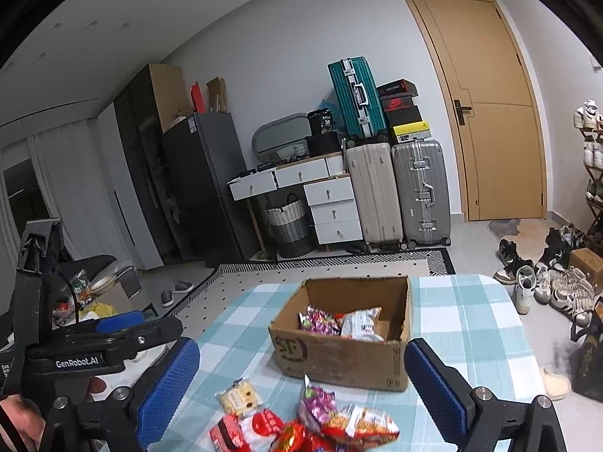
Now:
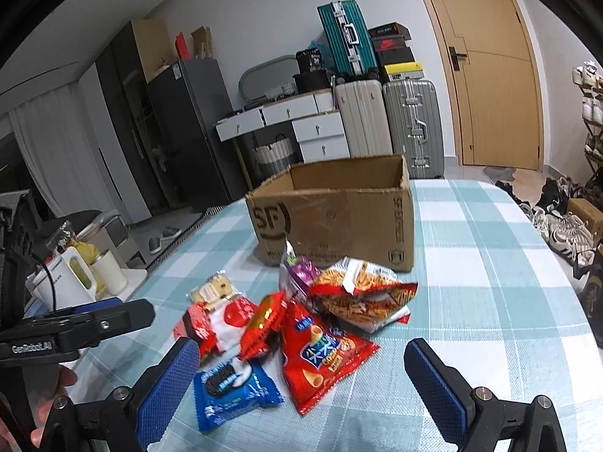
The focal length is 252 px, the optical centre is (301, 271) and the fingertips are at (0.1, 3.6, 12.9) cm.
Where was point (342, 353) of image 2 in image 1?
out of view
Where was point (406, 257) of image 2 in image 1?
[401, 383]
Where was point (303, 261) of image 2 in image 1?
[318, 395]
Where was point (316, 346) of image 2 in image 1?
out of view
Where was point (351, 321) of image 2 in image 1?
[352, 444]
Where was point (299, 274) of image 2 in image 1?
[314, 410]
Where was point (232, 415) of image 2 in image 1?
out of view
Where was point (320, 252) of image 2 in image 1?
[331, 375]
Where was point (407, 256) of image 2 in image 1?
[402, 382]
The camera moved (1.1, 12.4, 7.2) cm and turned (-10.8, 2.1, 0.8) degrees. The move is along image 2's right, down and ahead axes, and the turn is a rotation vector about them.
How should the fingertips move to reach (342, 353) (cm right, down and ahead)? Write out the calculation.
In image 1: out of view, so can't triangulate
Depth: about 22.0 cm
Right of the camera: about 3.7 cm
Down from the camera: about 7.6 cm
Offset = (right, down, depth) - fingertips = (3.7, 7.6, 22.0) - (0.1, 3.6, 12.9) = (3.6, 4.0, 9.1) cm
Between the fingers? no
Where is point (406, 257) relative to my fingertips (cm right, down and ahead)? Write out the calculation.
In image 1: (401, 383)
Lens distortion: too large to triangulate
Depth: about 30.8 cm
Right of the camera: about 13.6 cm
Down from the camera: about -1.8 cm
Offset = (right, down, depth) - fingertips = (13.6, -1.8, 30.8) - (0.1, 3.6, 12.9) = (13.5, -5.4, 17.9) cm
Between the fingers? no
